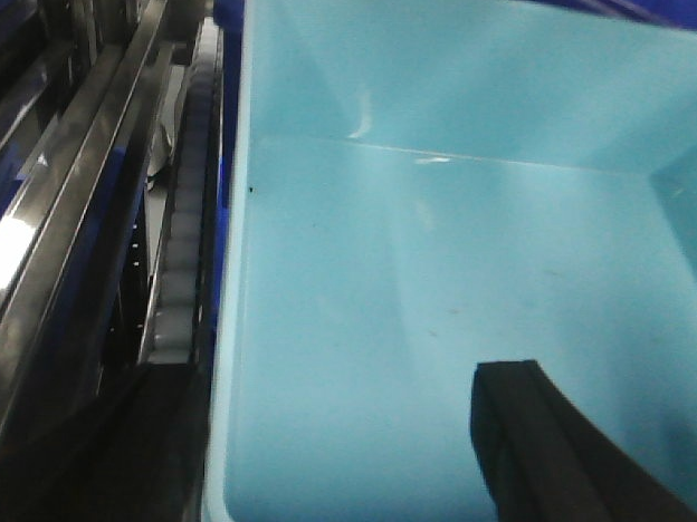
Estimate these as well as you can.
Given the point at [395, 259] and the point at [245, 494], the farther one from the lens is the point at [395, 259].
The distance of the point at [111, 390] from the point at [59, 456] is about 0.7 in.
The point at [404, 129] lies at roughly 13.8 in from the camera.
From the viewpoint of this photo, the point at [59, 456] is 3.0 in away.
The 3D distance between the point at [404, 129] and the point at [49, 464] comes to 12.0 in.
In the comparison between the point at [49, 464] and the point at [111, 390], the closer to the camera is the point at [49, 464].
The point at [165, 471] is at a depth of 3.3 in.
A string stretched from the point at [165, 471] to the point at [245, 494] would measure 7.1 in.
